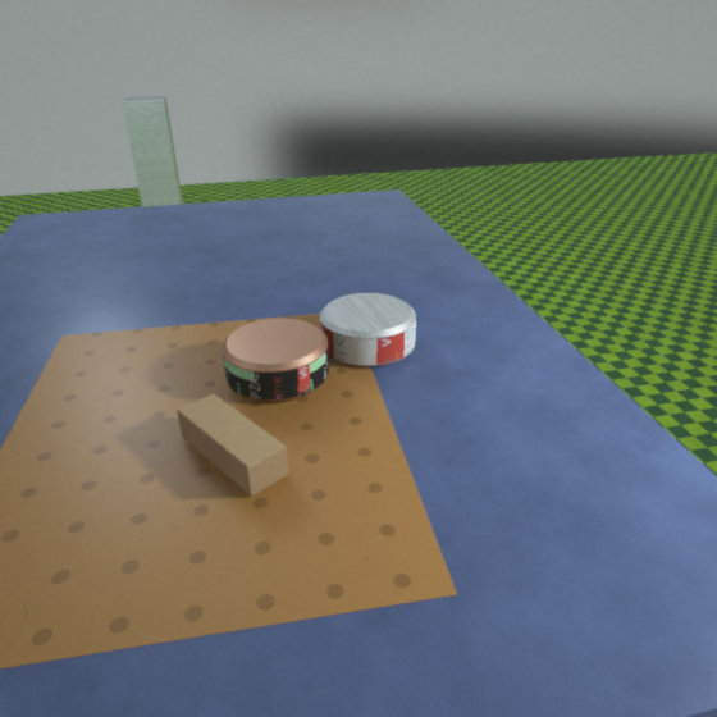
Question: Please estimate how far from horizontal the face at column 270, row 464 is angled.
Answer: 89°.

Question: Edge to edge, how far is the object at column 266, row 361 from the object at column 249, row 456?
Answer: 1.2 inches.

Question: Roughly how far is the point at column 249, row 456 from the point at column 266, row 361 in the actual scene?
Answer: 3.8 inches.

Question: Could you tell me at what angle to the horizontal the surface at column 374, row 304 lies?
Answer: 0°.

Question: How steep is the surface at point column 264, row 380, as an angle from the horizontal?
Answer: 90°.

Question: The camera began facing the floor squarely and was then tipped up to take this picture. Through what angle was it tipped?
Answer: 59°.

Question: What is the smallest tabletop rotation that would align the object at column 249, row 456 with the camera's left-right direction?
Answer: 46°.

